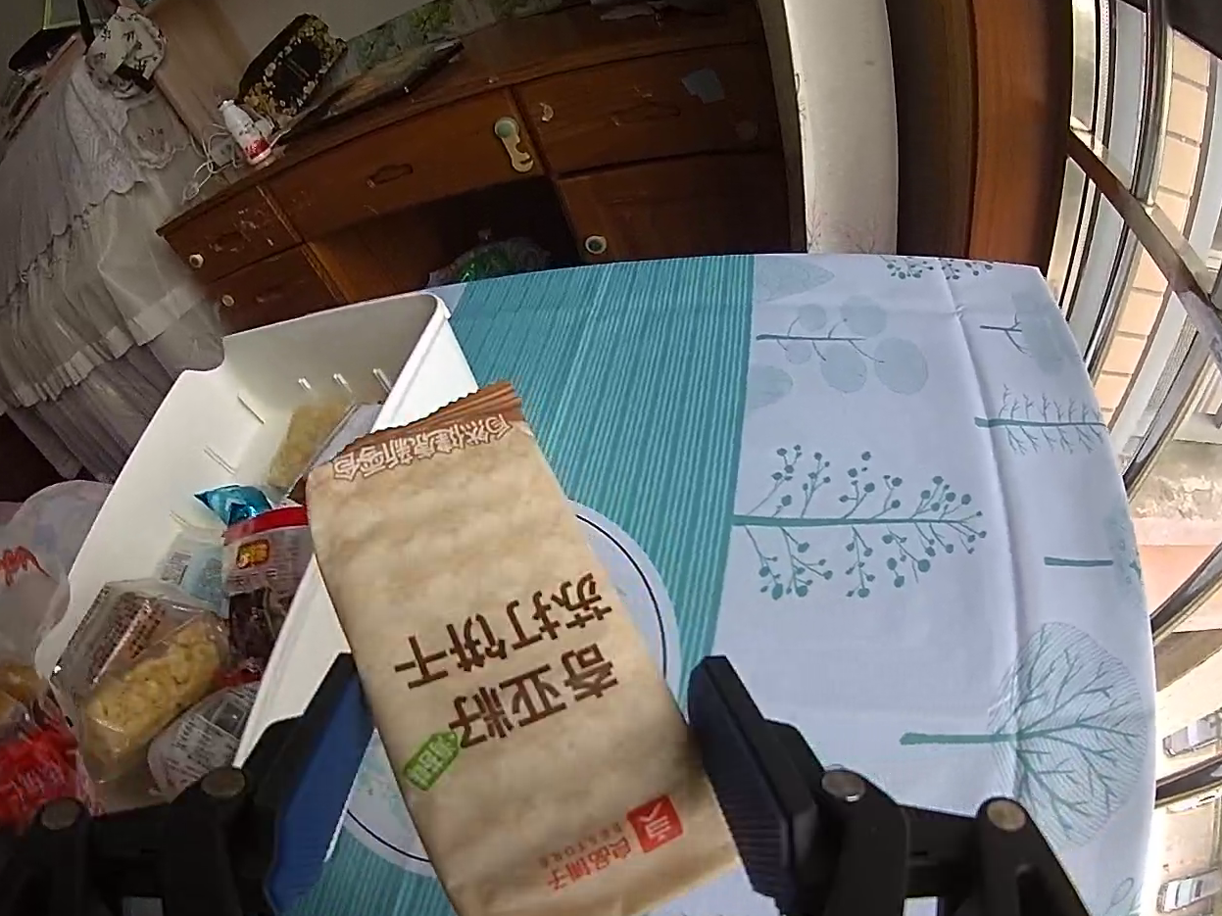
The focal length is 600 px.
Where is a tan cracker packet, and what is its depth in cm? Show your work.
Location: (501, 646)
Opposite edges: (379, 736), (637, 624)
Size in pixels = sqrt((637 - 379)^2 + (736 - 624)^2) = 281 px
True size ≈ 5.6 cm
Depth = focal length * true size / size in pixels = 600 * 5.6 / 281 = 12.0 cm
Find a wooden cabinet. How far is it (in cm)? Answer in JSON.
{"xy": [523, 160], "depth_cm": 75.8}
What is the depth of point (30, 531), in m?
0.804
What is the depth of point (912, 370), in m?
0.279
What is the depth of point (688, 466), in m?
0.301
